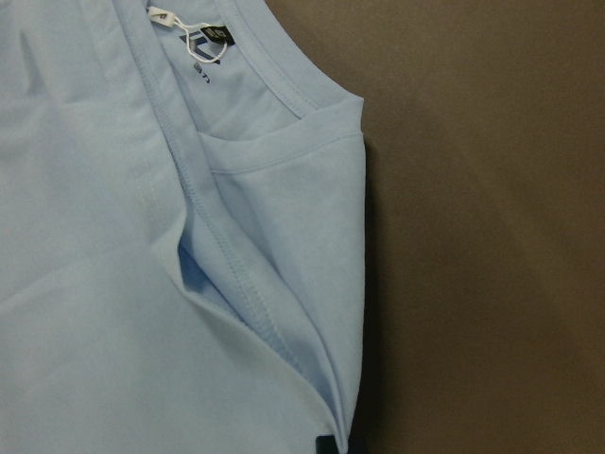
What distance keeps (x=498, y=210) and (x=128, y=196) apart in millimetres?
195

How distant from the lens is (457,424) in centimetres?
19.6

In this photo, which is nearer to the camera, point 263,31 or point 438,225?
point 438,225

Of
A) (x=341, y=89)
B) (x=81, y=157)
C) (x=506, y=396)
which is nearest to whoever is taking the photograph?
(x=506, y=396)

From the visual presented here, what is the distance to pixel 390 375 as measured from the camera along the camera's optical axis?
0.205m

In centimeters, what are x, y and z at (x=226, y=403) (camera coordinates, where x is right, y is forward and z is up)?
(-3.7, 20.7, -8.4)

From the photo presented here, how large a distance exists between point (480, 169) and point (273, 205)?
10.0cm

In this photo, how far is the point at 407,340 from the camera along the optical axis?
205 millimetres

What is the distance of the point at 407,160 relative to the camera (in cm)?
21.4

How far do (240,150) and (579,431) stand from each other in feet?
0.663

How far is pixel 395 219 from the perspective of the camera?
21.2cm

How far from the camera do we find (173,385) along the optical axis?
22.4cm

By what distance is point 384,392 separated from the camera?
8.09 inches

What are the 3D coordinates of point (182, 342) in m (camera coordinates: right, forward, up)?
(-0.062, 0.226, -0.061)

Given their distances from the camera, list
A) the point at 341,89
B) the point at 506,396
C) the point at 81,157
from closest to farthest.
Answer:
the point at 506,396
the point at 341,89
the point at 81,157

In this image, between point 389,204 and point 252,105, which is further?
point 252,105

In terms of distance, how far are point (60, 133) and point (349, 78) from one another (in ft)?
0.598

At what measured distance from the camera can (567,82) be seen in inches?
7.82

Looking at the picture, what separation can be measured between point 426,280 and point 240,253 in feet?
0.294

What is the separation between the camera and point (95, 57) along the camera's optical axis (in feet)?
0.887

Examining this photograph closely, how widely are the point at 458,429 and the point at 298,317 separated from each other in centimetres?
8.9

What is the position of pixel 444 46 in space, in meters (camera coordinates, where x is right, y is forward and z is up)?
(0.069, 0.215, 0.088)

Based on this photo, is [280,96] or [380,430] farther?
[280,96]
